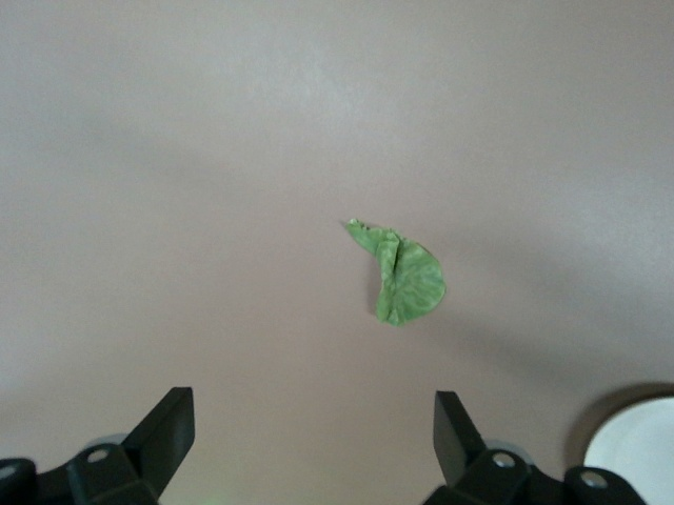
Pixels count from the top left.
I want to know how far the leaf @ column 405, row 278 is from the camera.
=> 498 millimetres
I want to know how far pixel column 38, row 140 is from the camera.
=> 560 millimetres
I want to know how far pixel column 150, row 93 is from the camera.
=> 516 millimetres
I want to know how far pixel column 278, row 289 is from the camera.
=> 541 millimetres
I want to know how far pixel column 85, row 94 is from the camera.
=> 533 millimetres
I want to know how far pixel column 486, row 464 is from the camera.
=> 104 millimetres
